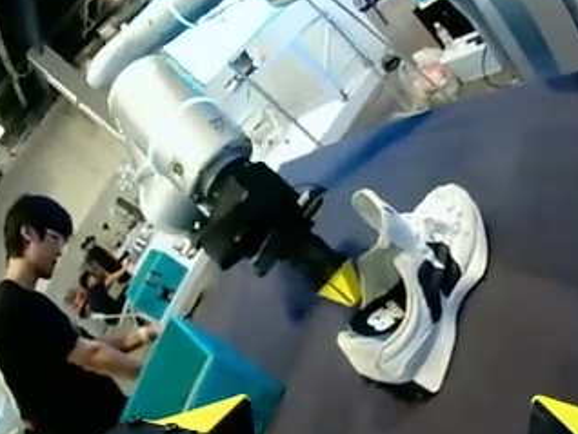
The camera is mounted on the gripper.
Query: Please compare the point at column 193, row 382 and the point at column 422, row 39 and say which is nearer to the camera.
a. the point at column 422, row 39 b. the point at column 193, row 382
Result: b. the point at column 193, row 382
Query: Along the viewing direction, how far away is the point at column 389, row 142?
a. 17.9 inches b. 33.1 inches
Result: b. 33.1 inches
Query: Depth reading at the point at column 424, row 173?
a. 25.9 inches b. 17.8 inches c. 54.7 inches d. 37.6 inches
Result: a. 25.9 inches
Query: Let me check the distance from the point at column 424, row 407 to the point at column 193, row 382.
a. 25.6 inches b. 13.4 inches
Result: a. 25.6 inches
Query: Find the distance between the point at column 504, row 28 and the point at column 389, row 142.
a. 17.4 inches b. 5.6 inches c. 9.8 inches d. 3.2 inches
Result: a. 17.4 inches
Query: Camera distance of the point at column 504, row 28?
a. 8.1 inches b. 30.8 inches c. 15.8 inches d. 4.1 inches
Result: b. 30.8 inches
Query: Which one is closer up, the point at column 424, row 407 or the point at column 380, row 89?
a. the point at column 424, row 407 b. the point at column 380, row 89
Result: a. the point at column 424, row 407
